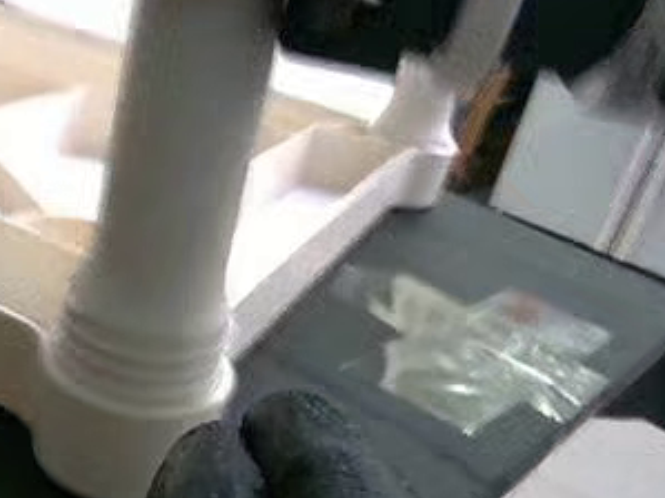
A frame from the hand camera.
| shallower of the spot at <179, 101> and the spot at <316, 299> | the spot at <179, 101> |
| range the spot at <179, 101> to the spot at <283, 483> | 5.8 in |
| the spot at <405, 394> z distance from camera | 14.7 in |
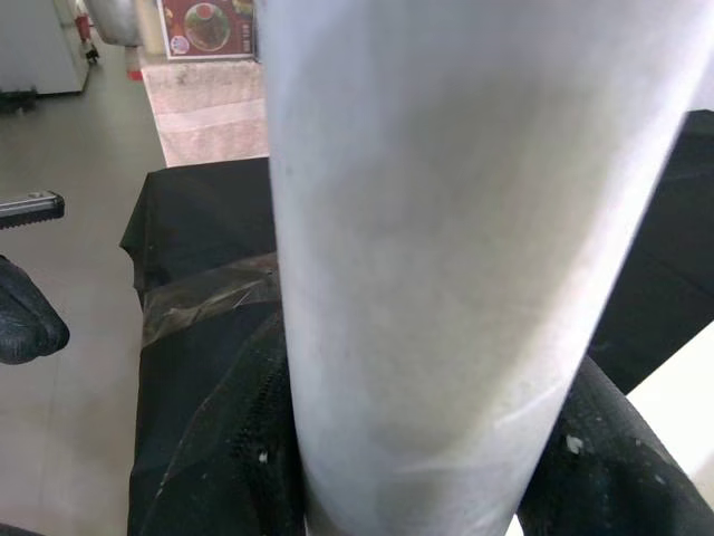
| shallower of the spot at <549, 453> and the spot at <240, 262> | the spot at <549, 453> |
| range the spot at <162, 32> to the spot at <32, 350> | 29.9 in |
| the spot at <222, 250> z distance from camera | 15.2 in |
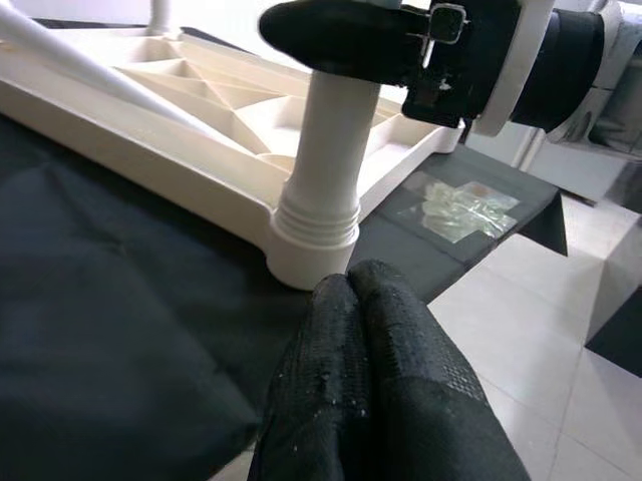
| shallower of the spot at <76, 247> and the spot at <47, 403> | the spot at <47, 403> |
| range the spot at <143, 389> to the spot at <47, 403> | 1.5 in |
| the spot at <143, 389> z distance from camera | 7.5 in |
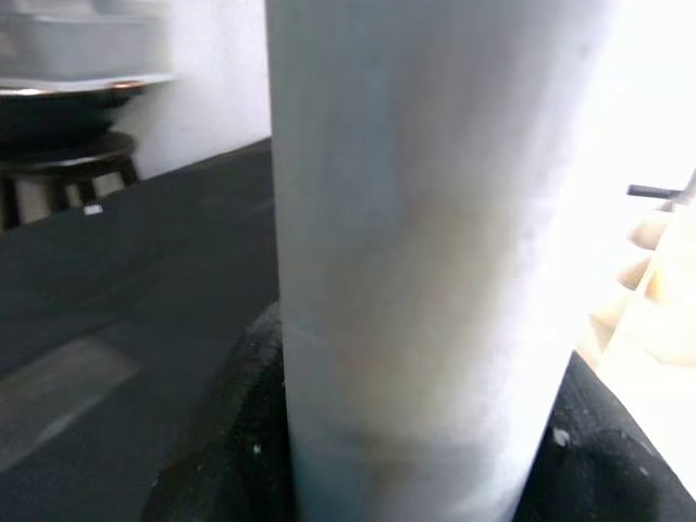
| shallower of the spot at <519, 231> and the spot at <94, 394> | the spot at <519, 231> |
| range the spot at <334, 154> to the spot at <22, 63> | 38.0 in |
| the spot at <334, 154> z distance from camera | 2.0 in |
